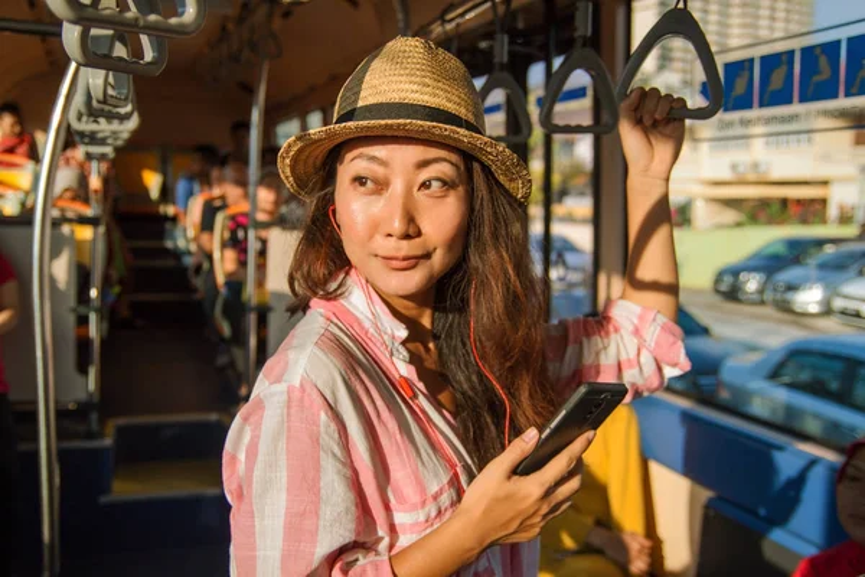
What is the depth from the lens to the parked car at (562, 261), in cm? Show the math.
Opposite edges: (532, 260), (591, 260)
Real size parallel to the image plane ≈ 28.6 cm
Apparent size = 591 - 532 = 59 px
Focal length ≈ 890 px
Depth = focal length * real size / apparent size = 890 * 28.6 / 59 = 431.4 cm
